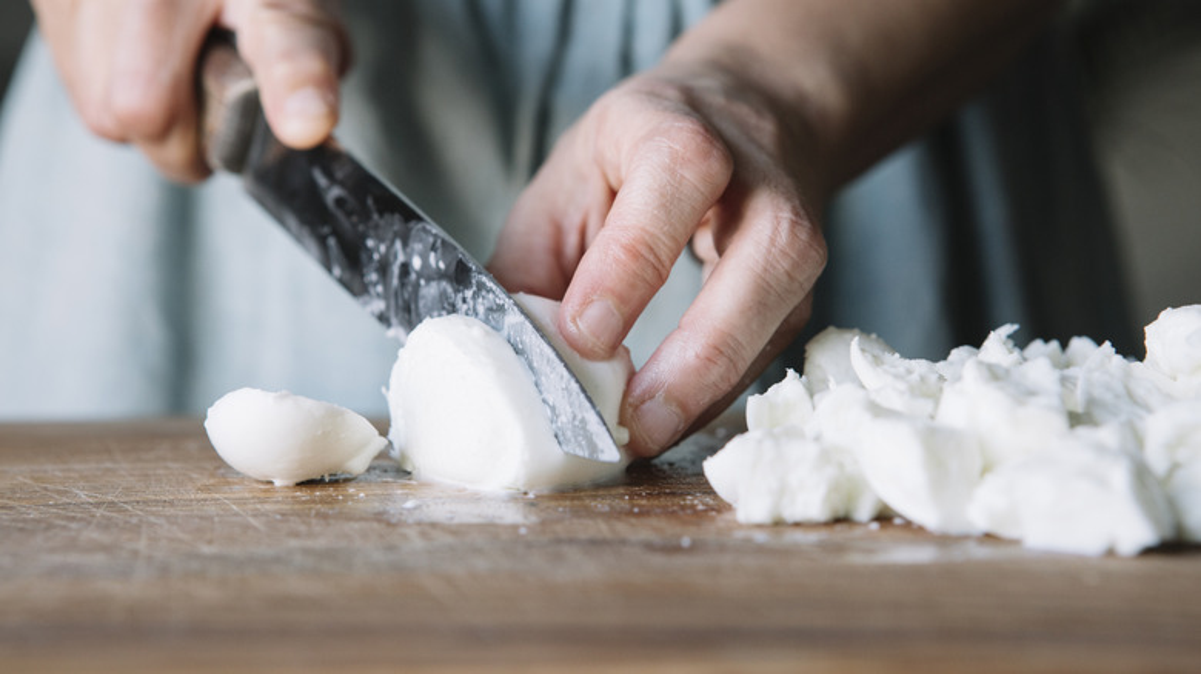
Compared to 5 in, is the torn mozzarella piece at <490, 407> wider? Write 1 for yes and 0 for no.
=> 0
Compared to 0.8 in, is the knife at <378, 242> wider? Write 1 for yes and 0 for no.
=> 1
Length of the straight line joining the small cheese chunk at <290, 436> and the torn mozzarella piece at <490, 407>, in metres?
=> Roughly 0.055 m.
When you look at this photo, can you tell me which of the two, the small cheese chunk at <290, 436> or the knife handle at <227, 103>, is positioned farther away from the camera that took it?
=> The knife handle is further away.
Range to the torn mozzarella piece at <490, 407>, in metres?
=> Maybe 0.397 m.
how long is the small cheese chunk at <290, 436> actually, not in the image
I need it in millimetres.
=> 50 mm, roughly.
